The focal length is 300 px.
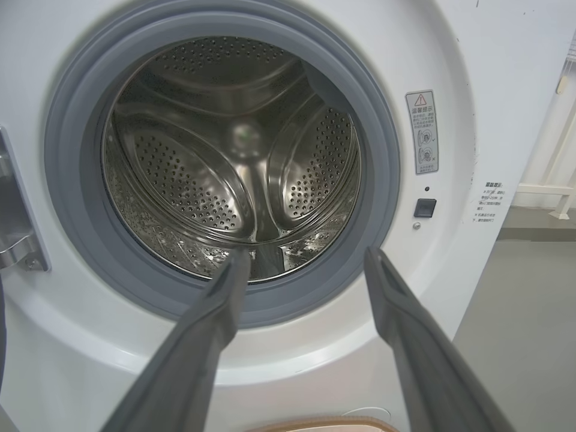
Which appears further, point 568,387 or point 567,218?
point 567,218

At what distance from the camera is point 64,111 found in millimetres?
228

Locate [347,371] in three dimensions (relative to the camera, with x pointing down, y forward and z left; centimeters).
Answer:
(20.6, 38.1, -7.9)

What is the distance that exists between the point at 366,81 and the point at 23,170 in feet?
0.975

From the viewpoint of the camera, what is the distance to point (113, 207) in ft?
1.051

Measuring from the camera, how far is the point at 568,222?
1.256 meters

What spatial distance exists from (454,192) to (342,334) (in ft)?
0.723

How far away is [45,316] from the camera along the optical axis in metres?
0.301

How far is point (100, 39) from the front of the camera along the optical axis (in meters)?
0.207

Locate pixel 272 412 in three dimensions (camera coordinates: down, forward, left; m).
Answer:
(0.268, 0.399, 0.020)

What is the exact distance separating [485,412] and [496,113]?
285 millimetres

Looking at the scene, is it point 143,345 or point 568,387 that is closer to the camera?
point 143,345

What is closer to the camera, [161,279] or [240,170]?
[161,279]

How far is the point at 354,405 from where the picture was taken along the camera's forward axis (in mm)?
416

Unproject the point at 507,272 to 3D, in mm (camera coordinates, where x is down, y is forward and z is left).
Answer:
(202, 981, -785)

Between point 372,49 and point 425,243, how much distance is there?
0.215 meters

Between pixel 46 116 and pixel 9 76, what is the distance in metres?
0.035

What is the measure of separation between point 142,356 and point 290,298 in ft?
0.608

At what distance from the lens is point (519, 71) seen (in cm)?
23.4

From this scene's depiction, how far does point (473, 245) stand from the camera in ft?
1.028

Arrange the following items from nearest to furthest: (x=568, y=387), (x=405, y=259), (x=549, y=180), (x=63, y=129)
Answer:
(x=63, y=129) → (x=405, y=259) → (x=568, y=387) → (x=549, y=180)

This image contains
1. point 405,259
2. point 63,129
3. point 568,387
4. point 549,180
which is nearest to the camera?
point 63,129

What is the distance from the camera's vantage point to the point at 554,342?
70.1 cm
